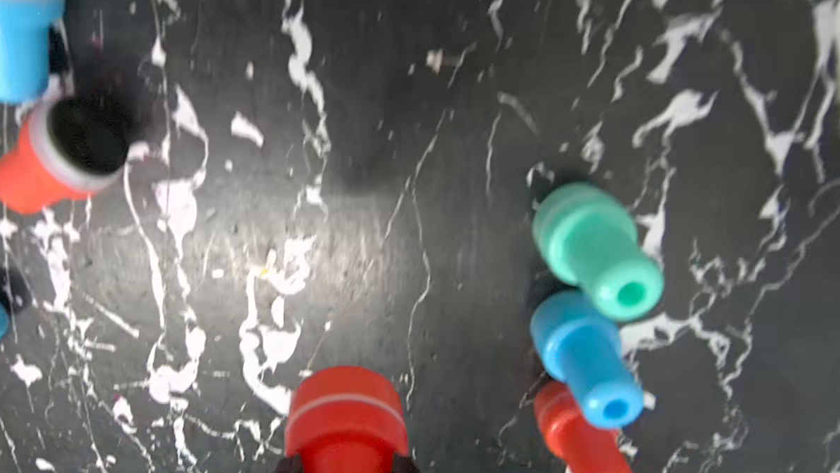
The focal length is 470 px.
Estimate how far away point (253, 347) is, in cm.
18.0
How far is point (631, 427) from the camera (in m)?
0.193
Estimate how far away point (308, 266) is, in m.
0.165
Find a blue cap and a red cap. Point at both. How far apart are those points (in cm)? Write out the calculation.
Blue cap: at (576, 339), depth ≈ 15.3 cm
Red cap: at (581, 445), depth ≈ 16.5 cm
Difference in the image plane ≈ 3.8 cm
Depth difference = 16.5 - 15.3 = 1.2 cm
Straight-line distance = sqrt(difference in the image plane^2 + depth difference^2) = sqrt(3.8^2 + 1.2^2) = 4.0 cm
